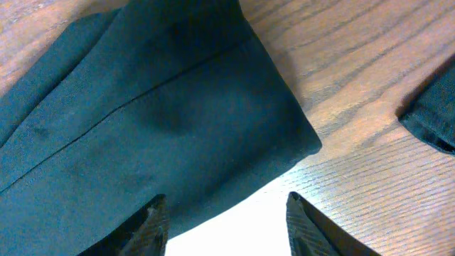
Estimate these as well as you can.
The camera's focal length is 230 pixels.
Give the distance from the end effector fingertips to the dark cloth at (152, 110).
7.4 cm

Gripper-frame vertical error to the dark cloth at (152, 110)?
2.3 cm up

